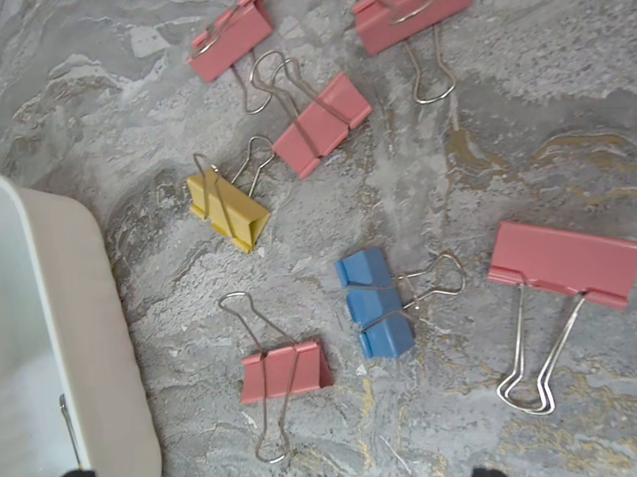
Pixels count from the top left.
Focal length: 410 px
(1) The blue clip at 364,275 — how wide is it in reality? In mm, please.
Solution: 27mm
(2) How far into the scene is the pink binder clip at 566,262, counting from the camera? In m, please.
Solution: 0.170m
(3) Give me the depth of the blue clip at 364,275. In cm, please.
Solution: 20.3cm
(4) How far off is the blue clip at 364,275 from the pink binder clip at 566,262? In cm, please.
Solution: 8.6cm
